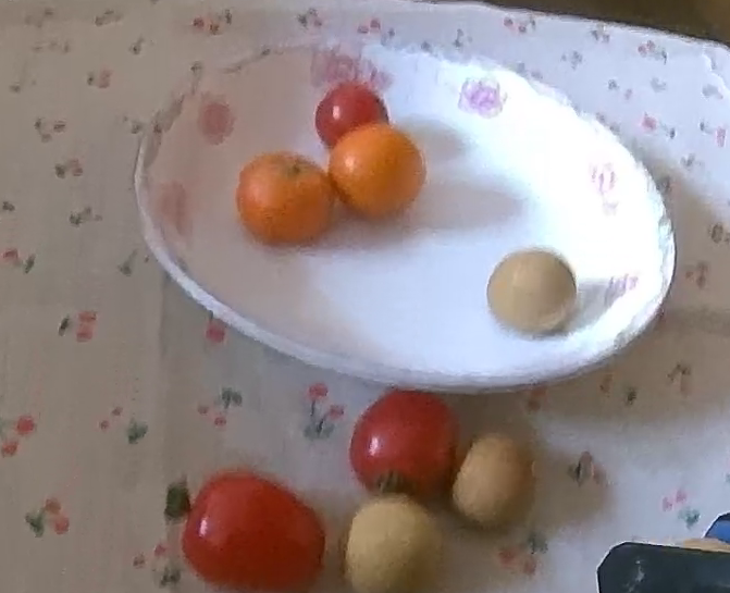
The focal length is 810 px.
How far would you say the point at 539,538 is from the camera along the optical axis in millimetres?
222

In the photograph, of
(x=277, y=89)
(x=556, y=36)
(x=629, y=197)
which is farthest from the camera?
(x=556, y=36)

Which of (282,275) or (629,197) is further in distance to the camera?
(629,197)

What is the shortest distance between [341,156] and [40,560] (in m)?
0.16

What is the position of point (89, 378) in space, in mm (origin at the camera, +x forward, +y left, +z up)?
(235, 83, -23)

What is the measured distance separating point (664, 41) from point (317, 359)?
0.35 meters

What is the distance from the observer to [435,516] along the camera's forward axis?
0.22 m

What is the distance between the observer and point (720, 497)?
24.2cm

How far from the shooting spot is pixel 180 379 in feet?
0.79

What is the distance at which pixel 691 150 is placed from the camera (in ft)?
1.23

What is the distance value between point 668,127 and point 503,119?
0.11 metres

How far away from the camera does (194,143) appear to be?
0.28 m

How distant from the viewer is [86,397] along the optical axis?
9.05 inches

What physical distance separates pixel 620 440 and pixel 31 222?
21.6cm

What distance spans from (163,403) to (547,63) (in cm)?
27.9

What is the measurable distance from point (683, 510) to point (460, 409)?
79mm

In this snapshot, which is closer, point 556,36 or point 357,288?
point 357,288

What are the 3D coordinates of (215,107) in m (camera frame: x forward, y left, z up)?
(0.299, 0.055, 0.073)

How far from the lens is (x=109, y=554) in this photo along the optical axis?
198mm

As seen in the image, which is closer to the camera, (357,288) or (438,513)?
(438,513)

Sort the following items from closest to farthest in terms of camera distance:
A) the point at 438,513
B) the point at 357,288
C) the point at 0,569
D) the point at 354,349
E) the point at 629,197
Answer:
the point at 0,569
the point at 438,513
the point at 354,349
the point at 357,288
the point at 629,197

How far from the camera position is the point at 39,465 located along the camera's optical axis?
0.696 feet

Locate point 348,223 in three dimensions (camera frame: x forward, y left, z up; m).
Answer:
(0.289, 0.006, 0.026)
